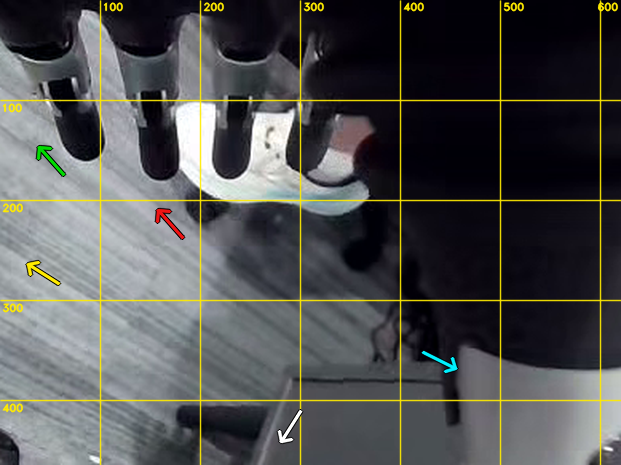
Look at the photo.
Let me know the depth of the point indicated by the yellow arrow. 55cm
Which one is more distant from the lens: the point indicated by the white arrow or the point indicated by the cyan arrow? The point indicated by the white arrow
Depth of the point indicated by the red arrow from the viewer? 68cm
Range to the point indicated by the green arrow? 58cm
